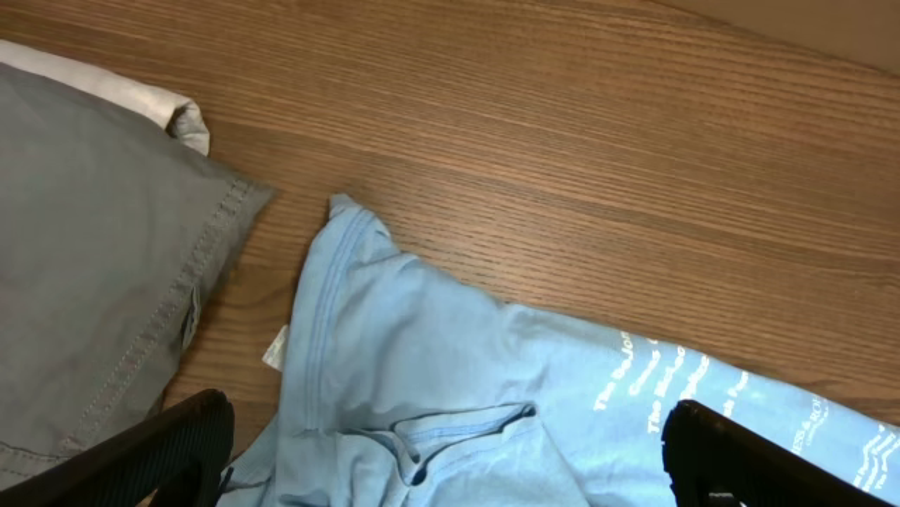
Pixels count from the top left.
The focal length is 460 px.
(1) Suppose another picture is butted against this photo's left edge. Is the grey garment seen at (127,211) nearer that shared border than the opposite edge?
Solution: Yes.
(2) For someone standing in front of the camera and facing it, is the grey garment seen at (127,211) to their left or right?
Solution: Right.
